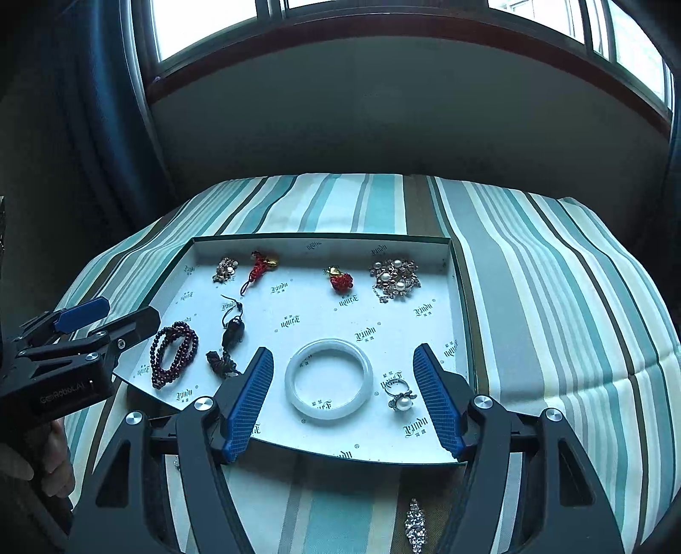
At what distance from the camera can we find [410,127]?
596mm

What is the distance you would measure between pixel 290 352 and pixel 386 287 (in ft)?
0.36

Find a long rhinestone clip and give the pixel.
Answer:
(416,525)

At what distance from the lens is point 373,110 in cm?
58.0

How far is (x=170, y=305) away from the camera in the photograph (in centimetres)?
27.7

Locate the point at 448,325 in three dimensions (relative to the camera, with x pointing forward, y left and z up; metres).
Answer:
(0.221, -0.096, -0.036)

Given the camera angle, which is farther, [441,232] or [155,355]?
[441,232]

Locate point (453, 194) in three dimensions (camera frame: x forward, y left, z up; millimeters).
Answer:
(422, -200, 165)

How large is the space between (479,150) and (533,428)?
75.5cm

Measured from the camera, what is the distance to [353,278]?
27.5 centimetres

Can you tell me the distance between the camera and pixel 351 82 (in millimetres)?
531

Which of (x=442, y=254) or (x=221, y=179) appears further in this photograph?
(x=221, y=179)

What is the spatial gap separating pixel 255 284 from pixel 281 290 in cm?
3.6

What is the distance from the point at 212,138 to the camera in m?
0.69

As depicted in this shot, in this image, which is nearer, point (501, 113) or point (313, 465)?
point (313, 465)

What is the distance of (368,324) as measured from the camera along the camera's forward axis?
0.763 ft

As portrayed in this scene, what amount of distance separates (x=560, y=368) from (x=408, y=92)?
67.7 centimetres

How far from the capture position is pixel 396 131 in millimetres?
610
